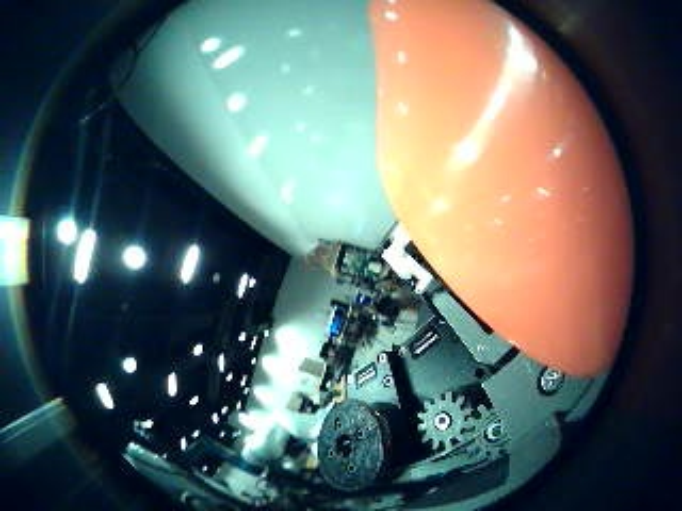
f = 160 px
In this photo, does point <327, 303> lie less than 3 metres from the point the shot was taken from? no
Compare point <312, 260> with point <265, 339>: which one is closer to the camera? point <312, 260>
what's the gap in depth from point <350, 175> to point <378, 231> 0.70 metres
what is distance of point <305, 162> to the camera 1.11 metres
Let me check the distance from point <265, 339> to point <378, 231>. 6.37 metres
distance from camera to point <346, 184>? 1.23 metres
